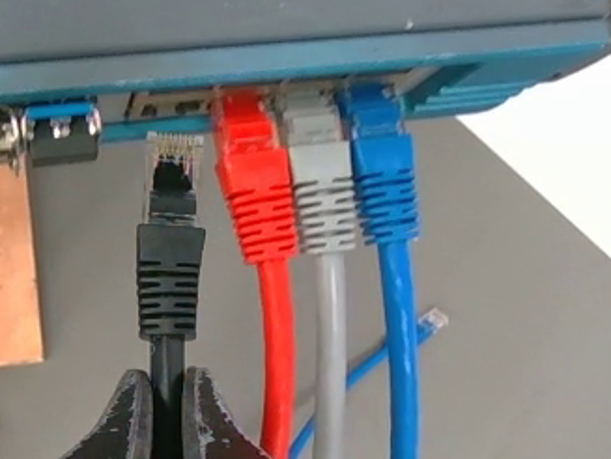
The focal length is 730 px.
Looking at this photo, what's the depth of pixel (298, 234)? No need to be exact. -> I'd estimate 15 cm.
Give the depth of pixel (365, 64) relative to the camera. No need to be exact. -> Around 14 cm.
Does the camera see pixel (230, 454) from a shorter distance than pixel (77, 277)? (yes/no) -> Yes
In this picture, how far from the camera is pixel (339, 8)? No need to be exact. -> That's 14 cm.
